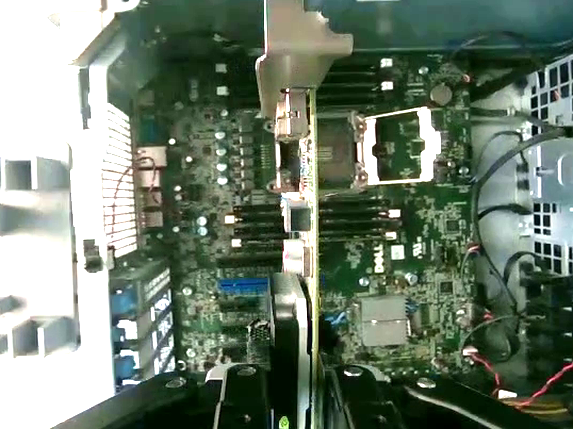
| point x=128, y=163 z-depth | 33.7cm |
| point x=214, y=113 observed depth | 38.6cm |
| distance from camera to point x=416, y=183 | 40.2cm |
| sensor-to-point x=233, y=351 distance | 39.3cm |
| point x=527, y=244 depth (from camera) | 42.0cm |
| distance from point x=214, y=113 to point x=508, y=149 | 28.7cm |
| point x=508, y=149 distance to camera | 41.5cm |
